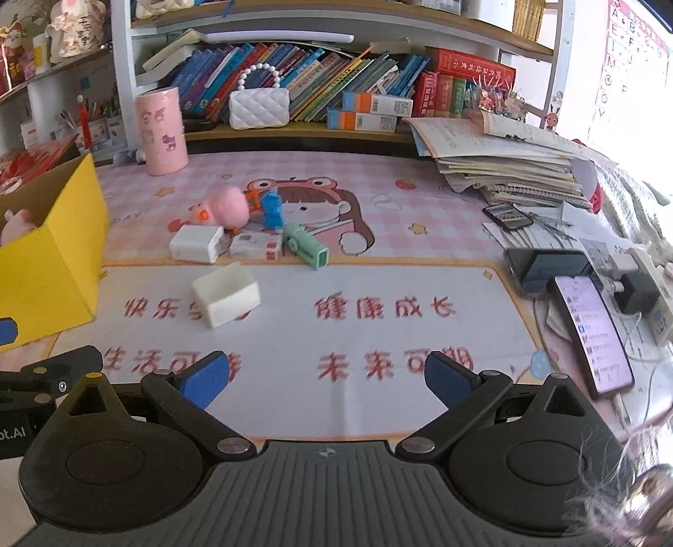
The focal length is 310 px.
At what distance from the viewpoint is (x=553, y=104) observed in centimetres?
47.7

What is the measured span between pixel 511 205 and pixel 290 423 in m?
0.476

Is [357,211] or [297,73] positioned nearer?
[357,211]

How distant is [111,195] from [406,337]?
1.789 ft

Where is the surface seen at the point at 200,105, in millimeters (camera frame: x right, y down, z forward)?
(-284, -398, 599)

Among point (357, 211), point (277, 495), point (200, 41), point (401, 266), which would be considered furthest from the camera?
point (200, 41)

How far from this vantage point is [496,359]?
9.81 inches

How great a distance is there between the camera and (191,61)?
0.531m

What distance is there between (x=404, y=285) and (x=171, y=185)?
419 millimetres

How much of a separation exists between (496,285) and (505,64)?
0.770 meters

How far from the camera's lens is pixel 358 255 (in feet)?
1.154

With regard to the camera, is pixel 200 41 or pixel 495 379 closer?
pixel 495 379

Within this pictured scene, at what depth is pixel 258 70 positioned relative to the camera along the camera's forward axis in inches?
21.21

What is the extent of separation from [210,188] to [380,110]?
0.373 m

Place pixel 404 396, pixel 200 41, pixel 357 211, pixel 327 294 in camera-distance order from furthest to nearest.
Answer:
1. pixel 200 41
2. pixel 357 211
3. pixel 327 294
4. pixel 404 396

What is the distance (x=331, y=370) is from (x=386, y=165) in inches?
17.25

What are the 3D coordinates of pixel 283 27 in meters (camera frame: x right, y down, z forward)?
(-0.094, -0.577, 0.545)

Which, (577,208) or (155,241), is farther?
(577,208)

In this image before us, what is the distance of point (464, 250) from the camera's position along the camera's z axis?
36.7 cm

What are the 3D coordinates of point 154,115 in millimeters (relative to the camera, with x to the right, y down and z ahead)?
(-298, -288, 437)

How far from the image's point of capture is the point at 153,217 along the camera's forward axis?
1.321ft

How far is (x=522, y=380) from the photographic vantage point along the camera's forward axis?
0.231 metres

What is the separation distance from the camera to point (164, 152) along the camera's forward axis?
488 millimetres
